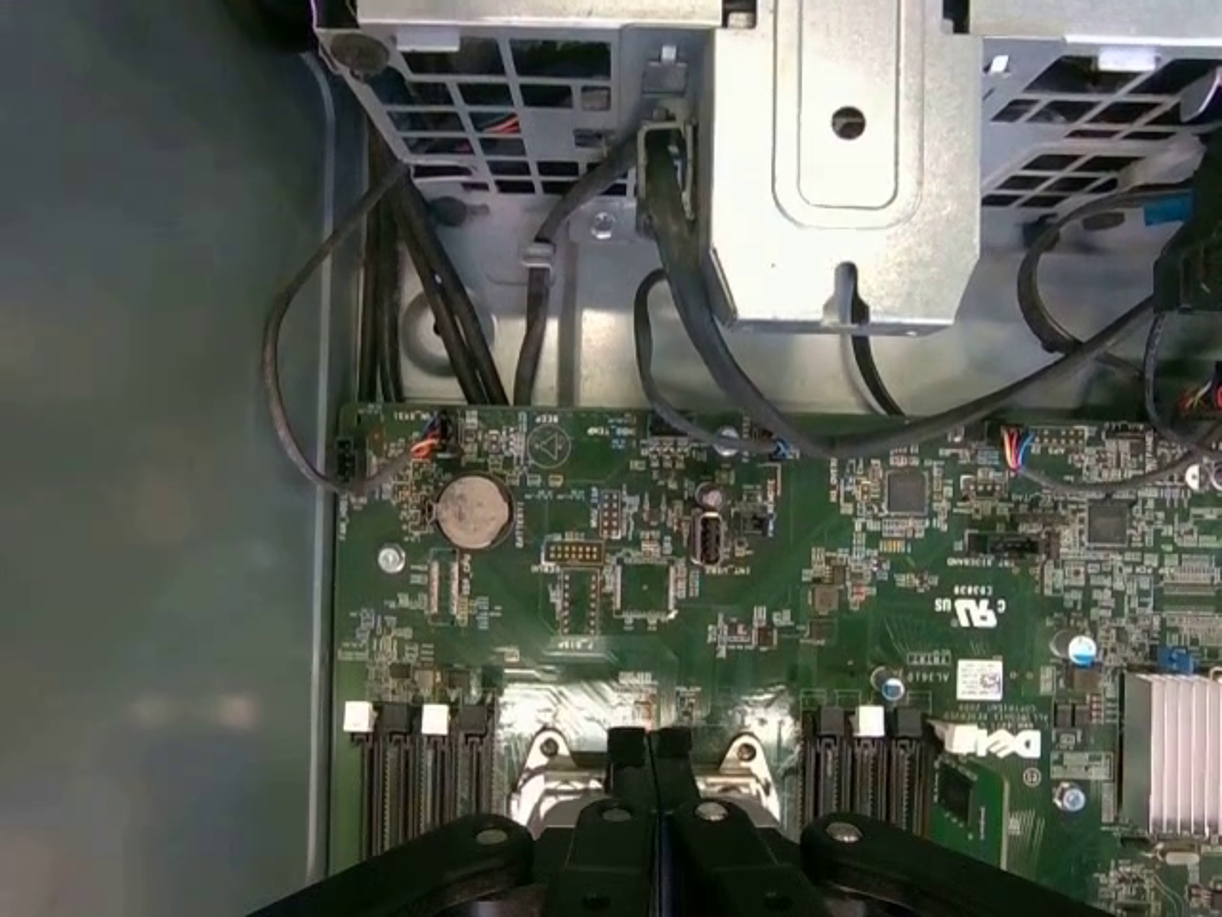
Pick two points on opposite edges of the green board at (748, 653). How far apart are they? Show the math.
Real size ≈ 22.5 cm
Edge pixels: (334, 630), (1121, 674)
Size in the image = sqrt((1121 - 334)^2 + (674 - 630)^2) = 788 px
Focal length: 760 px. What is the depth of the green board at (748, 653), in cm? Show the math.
Depth = focal length * real size / size in the image = 760 * 22.5 / 788 = 21.7 cm
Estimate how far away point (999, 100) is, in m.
0.159
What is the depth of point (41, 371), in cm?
10.4
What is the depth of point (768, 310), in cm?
13.4
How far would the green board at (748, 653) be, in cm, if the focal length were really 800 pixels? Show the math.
Depth = focal length * real size / size in the image = 800 * 22.5 / 788 = 22.8 cm
